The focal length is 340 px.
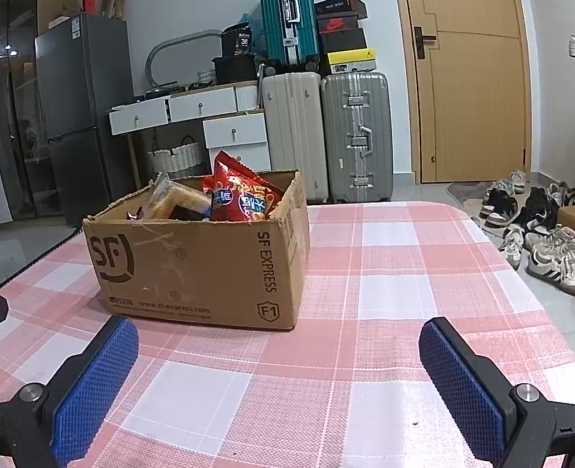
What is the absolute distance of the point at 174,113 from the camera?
208.4 cm

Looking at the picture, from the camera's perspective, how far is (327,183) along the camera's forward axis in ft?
7.056

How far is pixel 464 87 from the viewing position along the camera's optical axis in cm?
240.7

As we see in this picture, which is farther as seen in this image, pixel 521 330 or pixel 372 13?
pixel 372 13

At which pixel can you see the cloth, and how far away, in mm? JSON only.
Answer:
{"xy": [375, 341], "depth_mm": 297}

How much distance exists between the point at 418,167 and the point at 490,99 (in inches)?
36.45

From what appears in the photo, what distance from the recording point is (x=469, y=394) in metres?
0.074

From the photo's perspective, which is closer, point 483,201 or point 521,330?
point 521,330

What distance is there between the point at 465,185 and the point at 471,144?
0.417 m

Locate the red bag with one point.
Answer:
(243, 196)

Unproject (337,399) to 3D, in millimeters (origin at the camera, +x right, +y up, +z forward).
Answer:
(39, -127, 240)

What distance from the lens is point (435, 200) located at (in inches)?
88.02

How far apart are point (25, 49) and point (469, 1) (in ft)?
13.055

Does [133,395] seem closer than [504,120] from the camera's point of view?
Yes

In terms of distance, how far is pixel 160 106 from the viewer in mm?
2070

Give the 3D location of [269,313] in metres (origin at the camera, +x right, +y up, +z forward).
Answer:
(-0.016, -0.076, 0.321)

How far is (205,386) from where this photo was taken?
0.266m

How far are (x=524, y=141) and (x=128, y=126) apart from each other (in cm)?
330.7

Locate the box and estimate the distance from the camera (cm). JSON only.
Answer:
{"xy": [203, 263], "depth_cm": 31.0}

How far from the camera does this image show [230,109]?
6.718 ft
